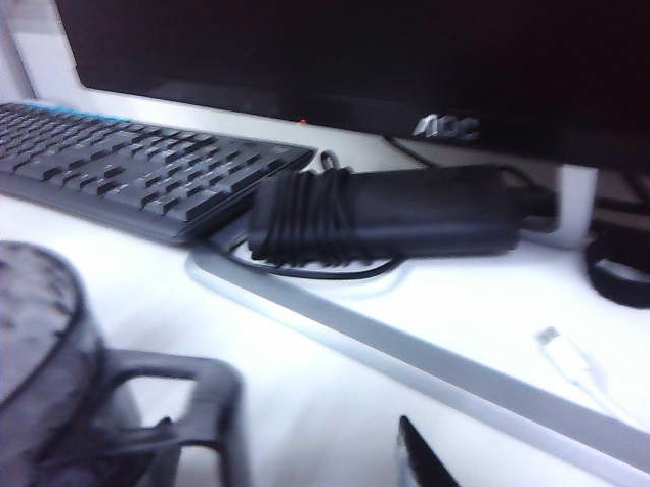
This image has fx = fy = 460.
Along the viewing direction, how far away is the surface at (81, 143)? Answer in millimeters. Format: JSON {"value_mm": 403}
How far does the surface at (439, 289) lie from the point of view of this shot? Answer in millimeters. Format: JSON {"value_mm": 249}
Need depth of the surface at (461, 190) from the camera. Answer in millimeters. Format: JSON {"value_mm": 267}
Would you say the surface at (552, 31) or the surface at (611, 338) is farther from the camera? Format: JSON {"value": "surface at (611, 338)"}
